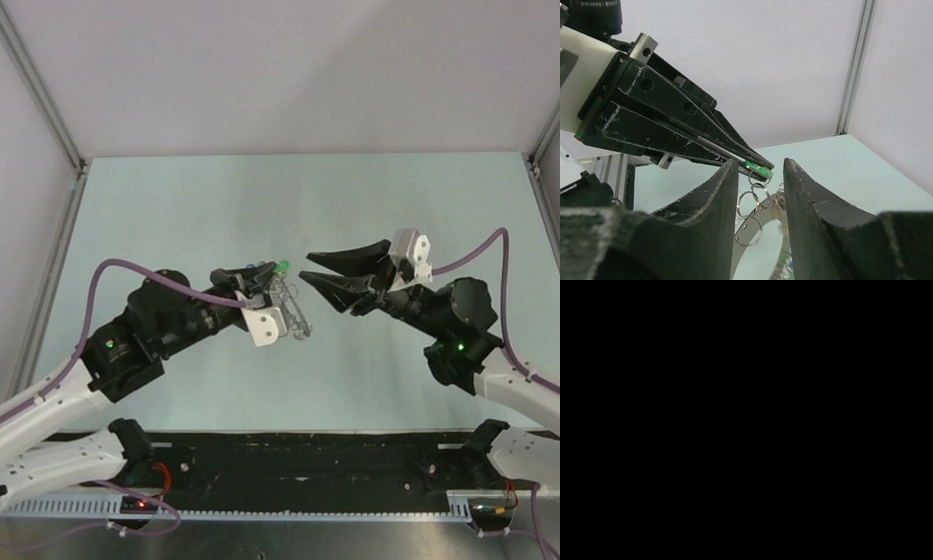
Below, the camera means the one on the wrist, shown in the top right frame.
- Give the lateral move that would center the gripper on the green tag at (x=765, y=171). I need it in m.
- right by 0.003m
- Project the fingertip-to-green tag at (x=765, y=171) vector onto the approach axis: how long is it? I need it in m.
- 0.027m
